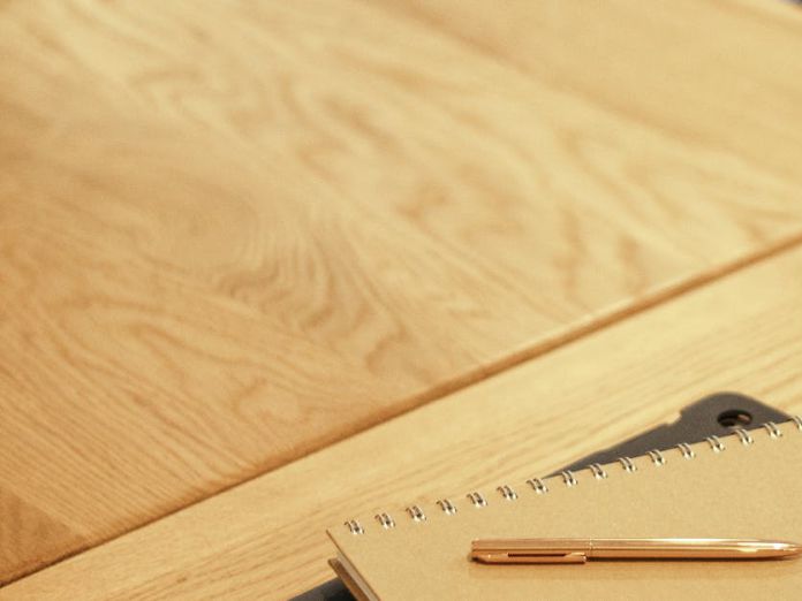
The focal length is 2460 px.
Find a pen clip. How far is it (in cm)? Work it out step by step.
Pixel: (530, 556)
Edge pixels: (473, 556), (587, 557)
Span in the image = √((587 − 473)² + (557 − 556)²) = 114 px
Physical span ≈ 4.5 cm
Depth = focal length × physical span / span in the image = 2460 × 4.5 / 114 = 97.1 cm
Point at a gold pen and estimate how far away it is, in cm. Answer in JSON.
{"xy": [627, 548], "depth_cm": 98.3}
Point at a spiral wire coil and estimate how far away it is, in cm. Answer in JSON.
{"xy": [573, 481], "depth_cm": 102.8}
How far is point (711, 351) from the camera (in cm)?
125.5
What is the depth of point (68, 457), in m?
1.183
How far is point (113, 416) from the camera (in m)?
1.217
